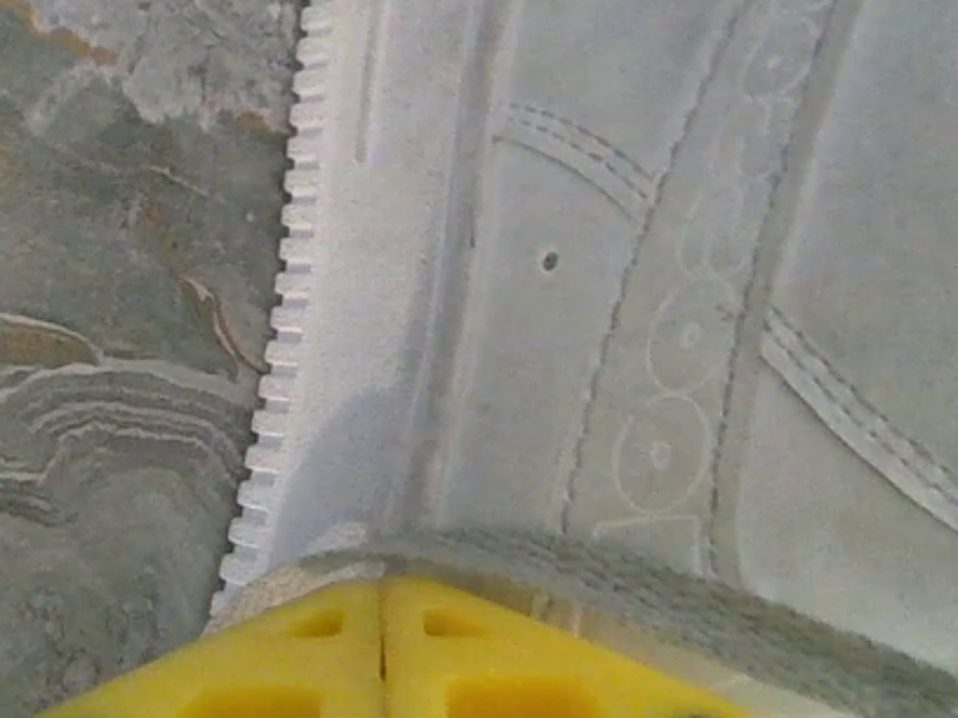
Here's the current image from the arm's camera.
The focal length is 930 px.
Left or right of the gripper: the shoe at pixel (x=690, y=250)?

right

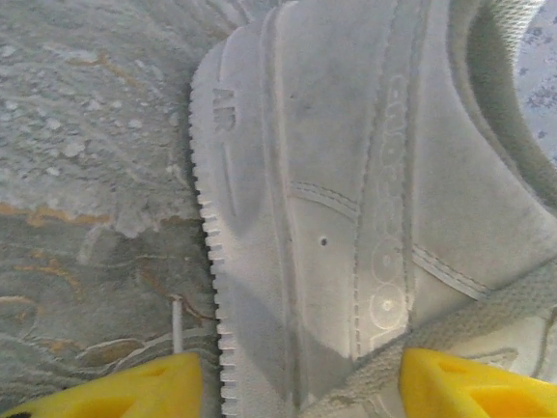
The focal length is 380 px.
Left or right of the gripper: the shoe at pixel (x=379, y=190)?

right

